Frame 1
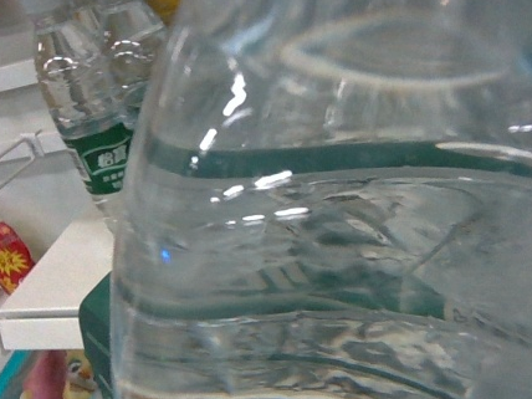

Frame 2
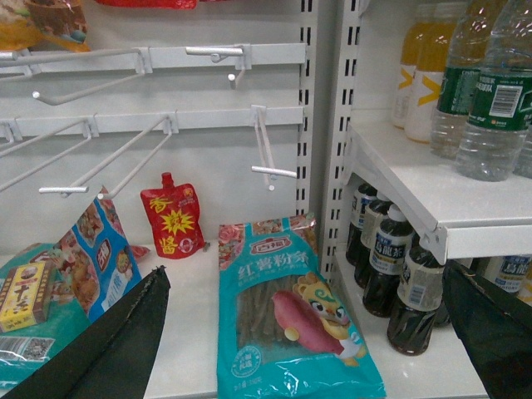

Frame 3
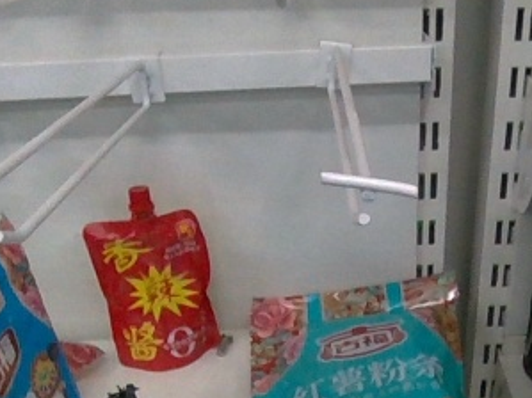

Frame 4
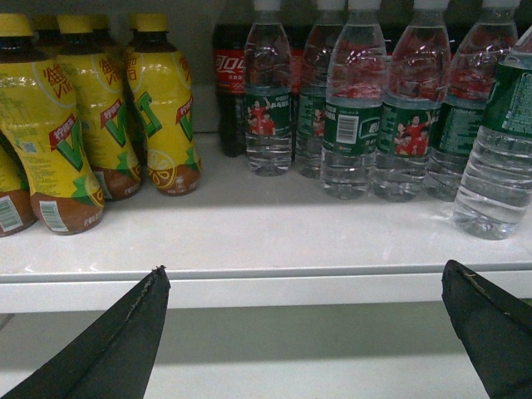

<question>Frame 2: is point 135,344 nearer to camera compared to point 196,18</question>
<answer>yes</answer>
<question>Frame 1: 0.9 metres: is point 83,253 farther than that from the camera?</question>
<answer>no</answer>
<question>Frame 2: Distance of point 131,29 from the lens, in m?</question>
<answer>Estimated at 0.501 metres.</answer>
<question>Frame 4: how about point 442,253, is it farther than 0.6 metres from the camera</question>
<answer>no</answer>
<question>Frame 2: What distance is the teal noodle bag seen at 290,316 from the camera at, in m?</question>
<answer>0.469 metres from the camera.</answer>
